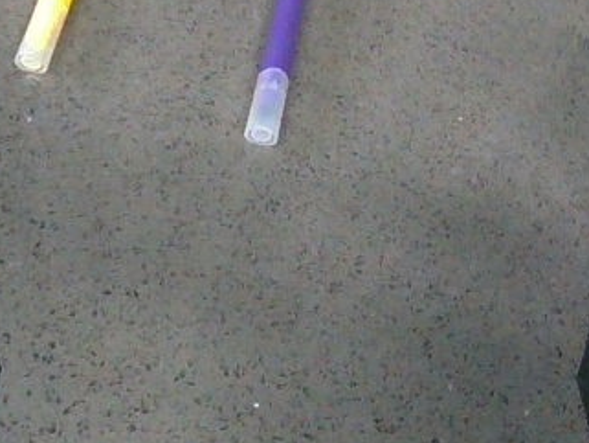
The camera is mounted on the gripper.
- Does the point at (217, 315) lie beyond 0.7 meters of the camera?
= nope
